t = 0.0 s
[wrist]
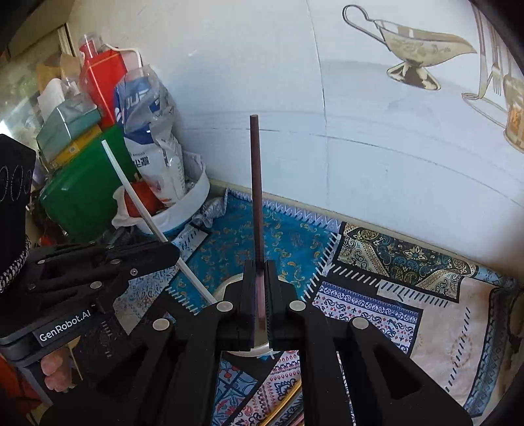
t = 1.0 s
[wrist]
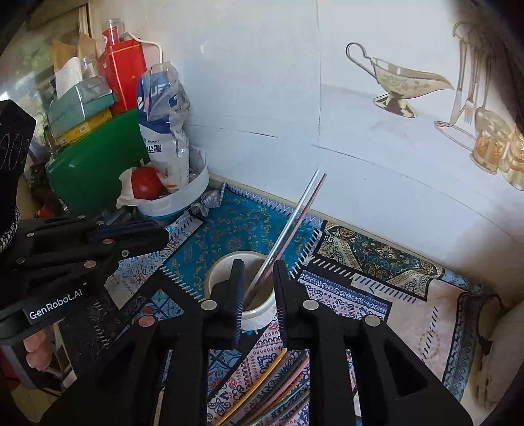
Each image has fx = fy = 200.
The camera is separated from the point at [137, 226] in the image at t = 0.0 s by 34.1 centimeters.
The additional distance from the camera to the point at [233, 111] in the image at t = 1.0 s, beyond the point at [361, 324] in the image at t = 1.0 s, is 25.9 centimeters.
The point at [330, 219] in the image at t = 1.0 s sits 34.8 centimeters from the camera.
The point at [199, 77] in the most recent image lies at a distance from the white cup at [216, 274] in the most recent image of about 34.6 centimeters.
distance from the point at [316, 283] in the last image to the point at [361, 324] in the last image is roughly 26.2 centimeters
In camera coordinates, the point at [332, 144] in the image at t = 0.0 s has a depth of 22.7 centimeters.
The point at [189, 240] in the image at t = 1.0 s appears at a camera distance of 40.6 centimeters.
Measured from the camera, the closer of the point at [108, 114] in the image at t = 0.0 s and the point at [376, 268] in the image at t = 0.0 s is the point at [376, 268] in the image at t = 0.0 s.
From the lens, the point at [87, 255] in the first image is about 11.1 centimeters away.
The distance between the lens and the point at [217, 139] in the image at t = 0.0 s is 34.2 centimeters.
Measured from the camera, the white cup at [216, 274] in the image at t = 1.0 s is 25.0 centimeters away.
